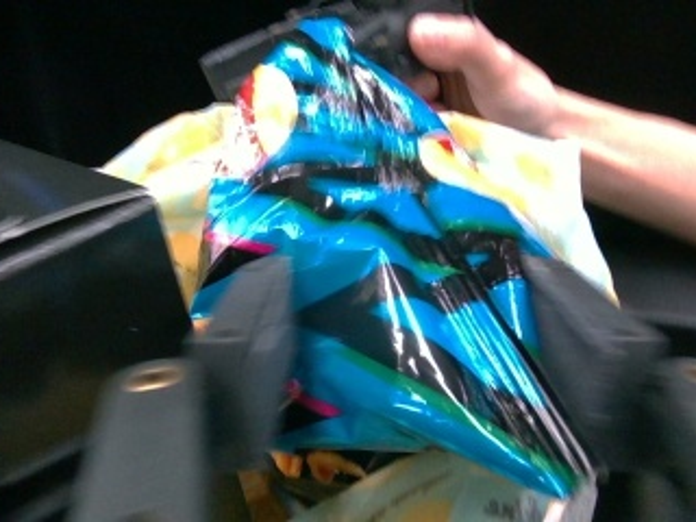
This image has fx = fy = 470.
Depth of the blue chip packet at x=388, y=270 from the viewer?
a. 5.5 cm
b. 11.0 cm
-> b
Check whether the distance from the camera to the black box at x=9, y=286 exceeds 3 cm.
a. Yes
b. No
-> a
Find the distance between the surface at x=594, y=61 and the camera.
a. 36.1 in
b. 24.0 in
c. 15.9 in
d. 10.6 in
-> a
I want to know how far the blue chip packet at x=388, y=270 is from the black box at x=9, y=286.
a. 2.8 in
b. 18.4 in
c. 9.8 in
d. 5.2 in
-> a
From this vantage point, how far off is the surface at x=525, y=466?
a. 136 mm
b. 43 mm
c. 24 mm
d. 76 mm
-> d
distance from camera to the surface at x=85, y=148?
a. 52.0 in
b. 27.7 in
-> a
